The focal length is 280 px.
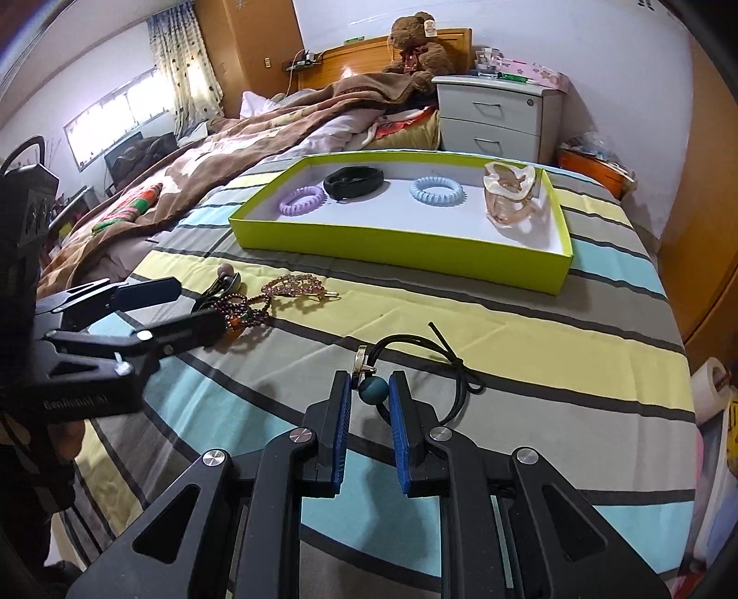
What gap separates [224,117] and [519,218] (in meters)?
2.93

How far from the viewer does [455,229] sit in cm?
21.8

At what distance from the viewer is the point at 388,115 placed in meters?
0.88

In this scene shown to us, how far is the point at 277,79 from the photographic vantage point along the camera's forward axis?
1560 millimetres

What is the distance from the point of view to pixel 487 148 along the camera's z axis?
0.82m

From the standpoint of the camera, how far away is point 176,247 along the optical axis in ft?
0.97

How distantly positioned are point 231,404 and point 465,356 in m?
0.14

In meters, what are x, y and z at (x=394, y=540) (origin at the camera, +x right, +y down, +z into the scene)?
(0.012, 0.099, 0.091)

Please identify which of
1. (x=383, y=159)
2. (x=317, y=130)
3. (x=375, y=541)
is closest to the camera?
(x=375, y=541)

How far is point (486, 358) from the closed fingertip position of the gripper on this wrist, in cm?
6.5

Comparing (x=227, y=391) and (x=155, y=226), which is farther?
(x=155, y=226)

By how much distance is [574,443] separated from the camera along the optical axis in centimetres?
10.0

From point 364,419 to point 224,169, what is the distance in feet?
2.50

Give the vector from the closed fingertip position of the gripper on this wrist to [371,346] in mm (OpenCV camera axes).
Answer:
(1, -16, 31)

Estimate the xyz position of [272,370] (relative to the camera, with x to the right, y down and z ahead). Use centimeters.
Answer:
(-5.6, 3.6, 16.0)

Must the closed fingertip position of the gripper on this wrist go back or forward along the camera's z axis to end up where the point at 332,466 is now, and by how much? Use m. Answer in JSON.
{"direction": "back", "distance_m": 0.060}

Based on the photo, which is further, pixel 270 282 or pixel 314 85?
pixel 314 85

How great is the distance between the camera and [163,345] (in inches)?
4.10

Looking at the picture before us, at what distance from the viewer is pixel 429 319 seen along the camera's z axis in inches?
6.52

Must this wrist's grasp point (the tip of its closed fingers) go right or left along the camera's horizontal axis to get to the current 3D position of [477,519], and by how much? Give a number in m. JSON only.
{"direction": "right", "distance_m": 0.023}

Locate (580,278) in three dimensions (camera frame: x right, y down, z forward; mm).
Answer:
(157, -23, 164)

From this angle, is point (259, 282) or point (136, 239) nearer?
point (259, 282)

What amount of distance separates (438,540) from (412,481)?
0.06 m

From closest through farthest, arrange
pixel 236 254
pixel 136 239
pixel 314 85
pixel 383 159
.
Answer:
1. pixel 236 254
2. pixel 383 159
3. pixel 136 239
4. pixel 314 85

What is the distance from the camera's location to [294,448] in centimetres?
7.2

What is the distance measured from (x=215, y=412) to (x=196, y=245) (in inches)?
8.90

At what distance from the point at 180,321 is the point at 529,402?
178mm
